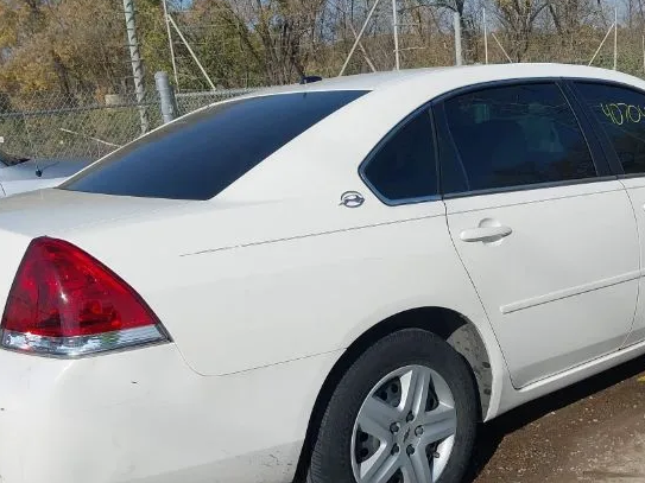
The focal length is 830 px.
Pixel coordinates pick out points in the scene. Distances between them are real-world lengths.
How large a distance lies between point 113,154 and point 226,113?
0.55 m

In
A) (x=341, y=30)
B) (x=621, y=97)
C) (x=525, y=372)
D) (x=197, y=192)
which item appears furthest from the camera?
(x=341, y=30)

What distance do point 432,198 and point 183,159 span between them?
93 centimetres

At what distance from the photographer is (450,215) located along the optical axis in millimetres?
2919

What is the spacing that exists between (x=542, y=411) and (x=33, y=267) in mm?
2516

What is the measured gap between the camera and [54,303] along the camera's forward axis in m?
2.27

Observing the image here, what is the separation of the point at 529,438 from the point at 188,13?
25460mm

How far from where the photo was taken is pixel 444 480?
2951 millimetres

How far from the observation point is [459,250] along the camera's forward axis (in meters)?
2.89

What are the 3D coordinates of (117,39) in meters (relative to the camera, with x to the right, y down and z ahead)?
(-7.84, -7.71, 32.88)

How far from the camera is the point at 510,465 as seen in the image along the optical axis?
10.9 ft

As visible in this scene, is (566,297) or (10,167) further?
(10,167)

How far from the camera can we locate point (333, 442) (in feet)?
8.53

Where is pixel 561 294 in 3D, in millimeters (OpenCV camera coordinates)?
(941, 210, 3207)

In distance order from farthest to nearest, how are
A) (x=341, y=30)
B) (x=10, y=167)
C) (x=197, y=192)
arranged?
(x=341, y=30)
(x=10, y=167)
(x=197, y=192)

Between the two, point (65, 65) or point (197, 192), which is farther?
point (65, 65)

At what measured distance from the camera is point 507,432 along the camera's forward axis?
3669mm

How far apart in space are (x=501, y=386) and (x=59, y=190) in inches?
73.7

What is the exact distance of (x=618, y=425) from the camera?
142 inches

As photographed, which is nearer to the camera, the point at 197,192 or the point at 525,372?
the point at 197,192

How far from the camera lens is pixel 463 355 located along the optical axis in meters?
3.05

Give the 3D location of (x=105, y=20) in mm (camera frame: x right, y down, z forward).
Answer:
(-8441, -8589, 33556)

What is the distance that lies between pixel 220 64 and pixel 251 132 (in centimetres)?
2178
